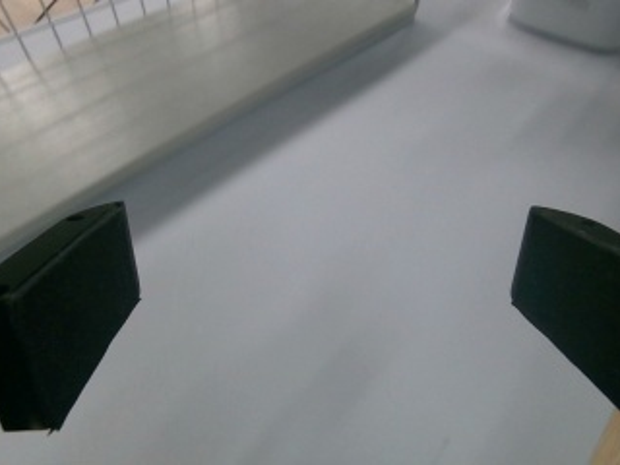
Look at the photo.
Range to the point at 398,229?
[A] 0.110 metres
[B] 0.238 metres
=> B
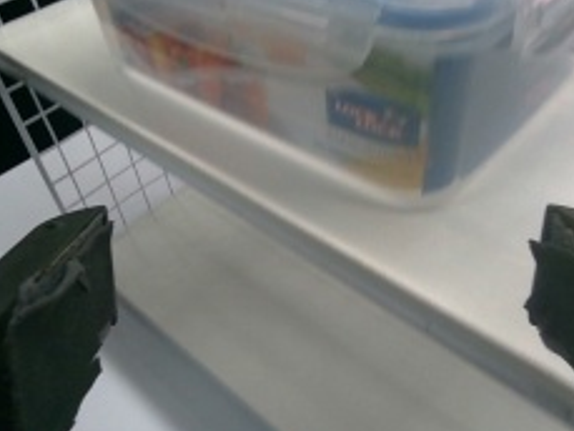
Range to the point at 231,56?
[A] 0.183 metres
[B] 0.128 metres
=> A
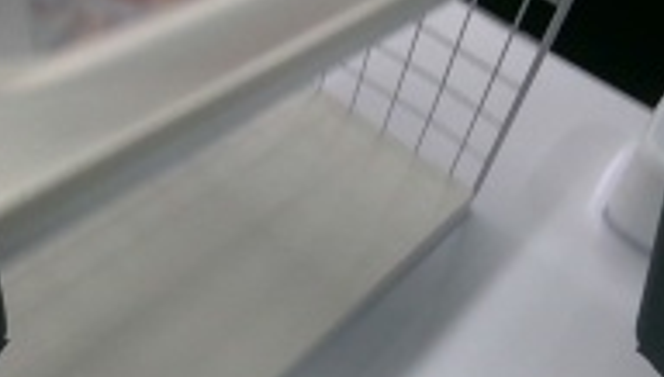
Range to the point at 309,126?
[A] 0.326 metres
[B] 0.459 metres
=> B
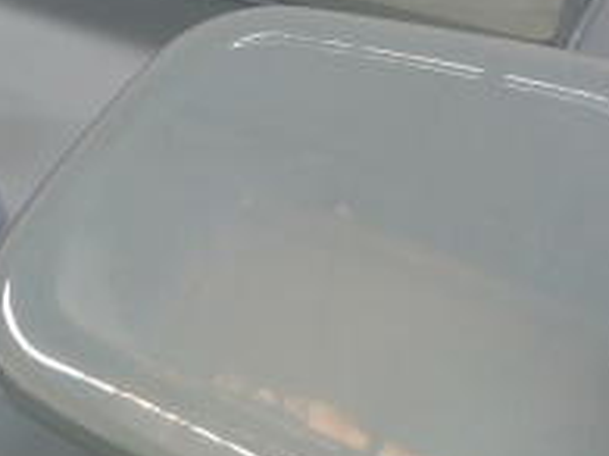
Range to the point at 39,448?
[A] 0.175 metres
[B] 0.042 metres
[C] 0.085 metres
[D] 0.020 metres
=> A
